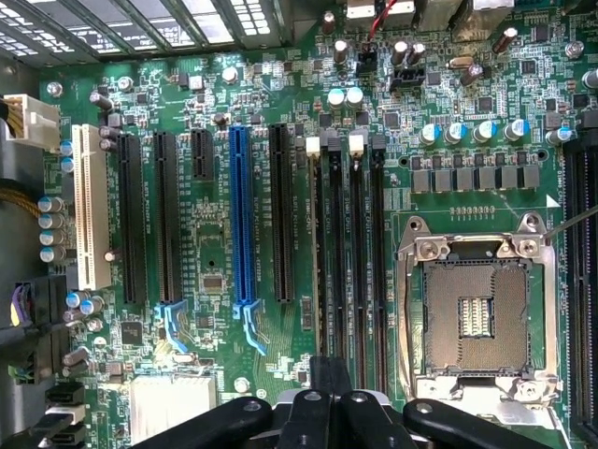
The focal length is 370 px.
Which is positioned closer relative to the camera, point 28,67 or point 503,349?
point 503,349

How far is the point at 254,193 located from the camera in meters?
0.196

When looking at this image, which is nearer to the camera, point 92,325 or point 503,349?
point 503,349

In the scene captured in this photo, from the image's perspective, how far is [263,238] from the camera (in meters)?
0.196

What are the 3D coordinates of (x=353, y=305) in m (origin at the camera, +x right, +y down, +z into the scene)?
(0.029, 0.039, 0.190)

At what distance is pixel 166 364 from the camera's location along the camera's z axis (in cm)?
20.2

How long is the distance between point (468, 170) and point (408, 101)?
0.046 metres

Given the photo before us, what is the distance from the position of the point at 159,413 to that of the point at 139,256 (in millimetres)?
84

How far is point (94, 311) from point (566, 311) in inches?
9.69

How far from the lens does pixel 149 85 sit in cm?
20.0

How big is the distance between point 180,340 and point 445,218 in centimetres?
15.5

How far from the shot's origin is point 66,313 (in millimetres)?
195

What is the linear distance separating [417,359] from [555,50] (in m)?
0.168

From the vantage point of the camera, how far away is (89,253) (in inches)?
7.45

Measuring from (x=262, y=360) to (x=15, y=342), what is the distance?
110mm

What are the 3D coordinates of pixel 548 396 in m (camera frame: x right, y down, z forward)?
(0.124, 0.082, 0.179)

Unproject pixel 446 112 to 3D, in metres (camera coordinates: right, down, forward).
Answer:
(0.075, -0.059, 0.185)

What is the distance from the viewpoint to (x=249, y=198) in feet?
0.625

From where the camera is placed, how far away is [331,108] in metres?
0.191

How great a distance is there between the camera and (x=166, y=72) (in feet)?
0.653
